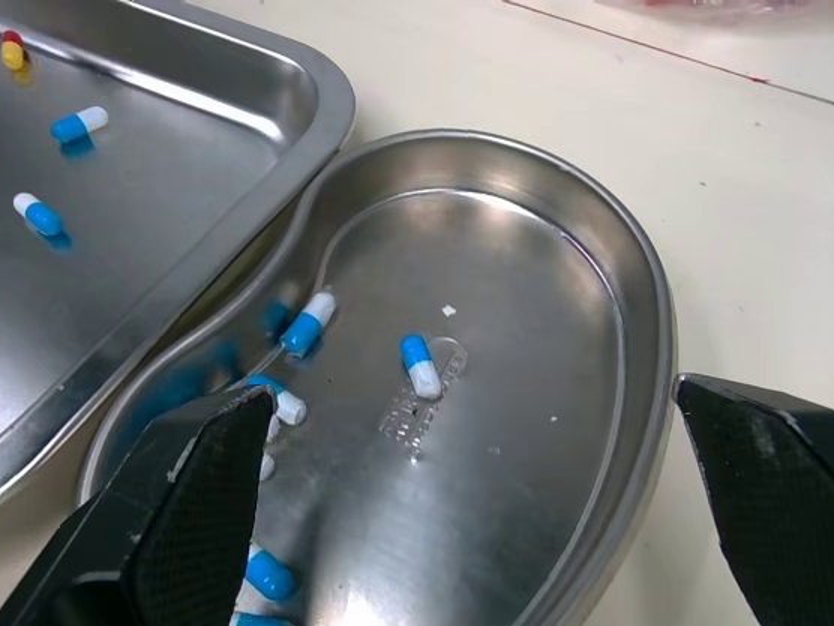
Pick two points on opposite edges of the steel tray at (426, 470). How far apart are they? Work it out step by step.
Actual span: about 11.6 cm
Endpoints: (235, 298), (585, 614)
Span in the image = sqrt((585 - 235)^2 + (614 - 298)^2) = 472 px
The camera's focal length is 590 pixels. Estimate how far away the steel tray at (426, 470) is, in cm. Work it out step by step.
Depth = focal length * actual span / span in the image = 590 * 11.6 / 472 = 14.5 cm
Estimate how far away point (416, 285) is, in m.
0.186
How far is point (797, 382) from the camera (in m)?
0.174
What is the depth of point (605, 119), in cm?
24.1
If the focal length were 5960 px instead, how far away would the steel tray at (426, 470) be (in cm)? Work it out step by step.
Depth = focal length * actual span / span in the image = 5960 * 11.6 / 472 = 146.5 cm
